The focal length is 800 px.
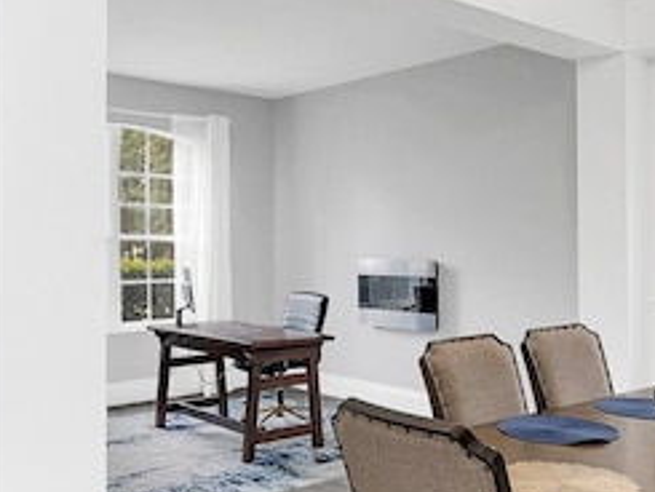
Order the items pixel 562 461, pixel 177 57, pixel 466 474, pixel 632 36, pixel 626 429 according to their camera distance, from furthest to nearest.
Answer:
pixel 177 57, pixel 632 36, pixel 626 429, pixel 562 461, pixel 466 474

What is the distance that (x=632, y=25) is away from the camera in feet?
15.0

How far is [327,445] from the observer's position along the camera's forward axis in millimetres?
5290

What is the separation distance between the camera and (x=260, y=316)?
7393mm

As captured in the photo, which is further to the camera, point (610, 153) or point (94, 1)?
point (610, 153)

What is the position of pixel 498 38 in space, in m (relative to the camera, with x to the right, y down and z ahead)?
(0.93, -1.12, 4.26)

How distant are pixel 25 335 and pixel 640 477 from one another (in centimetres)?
174

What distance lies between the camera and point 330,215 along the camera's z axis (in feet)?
23.2

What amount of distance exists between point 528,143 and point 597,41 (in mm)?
1116

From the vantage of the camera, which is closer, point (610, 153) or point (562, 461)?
point (562, 461)

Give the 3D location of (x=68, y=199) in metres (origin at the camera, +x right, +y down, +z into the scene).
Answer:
(-0.79, -0.15, 2.47)

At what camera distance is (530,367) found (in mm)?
3123

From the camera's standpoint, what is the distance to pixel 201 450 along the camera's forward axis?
521 cm

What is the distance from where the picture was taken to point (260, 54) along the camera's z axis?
582 centimetres

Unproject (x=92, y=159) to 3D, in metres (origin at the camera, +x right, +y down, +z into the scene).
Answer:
(-0.73, -0.27, 2.52)

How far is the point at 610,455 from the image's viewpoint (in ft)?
7.30

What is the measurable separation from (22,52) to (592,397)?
8.18 feet

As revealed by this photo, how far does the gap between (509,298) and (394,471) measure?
4102 mm

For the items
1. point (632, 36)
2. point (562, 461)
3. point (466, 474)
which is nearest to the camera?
point (466, 474)

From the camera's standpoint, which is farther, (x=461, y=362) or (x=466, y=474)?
(x=461, y=362)

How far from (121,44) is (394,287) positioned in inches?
107

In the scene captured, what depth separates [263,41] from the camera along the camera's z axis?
5.44 m

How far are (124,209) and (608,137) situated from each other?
402 cm
